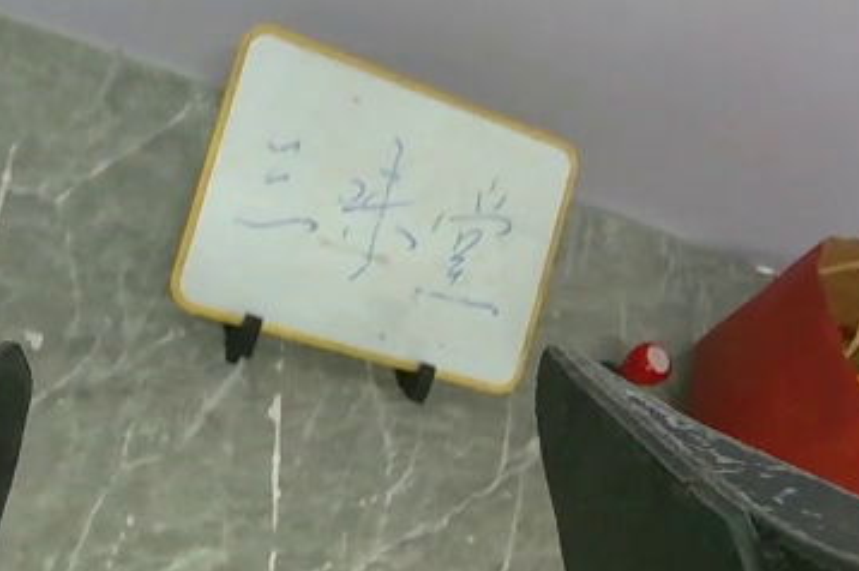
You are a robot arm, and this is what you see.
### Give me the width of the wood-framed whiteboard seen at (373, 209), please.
8.2 inches

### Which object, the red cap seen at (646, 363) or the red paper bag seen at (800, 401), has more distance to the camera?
the red cap

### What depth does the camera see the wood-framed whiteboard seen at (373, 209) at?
27.9 inches

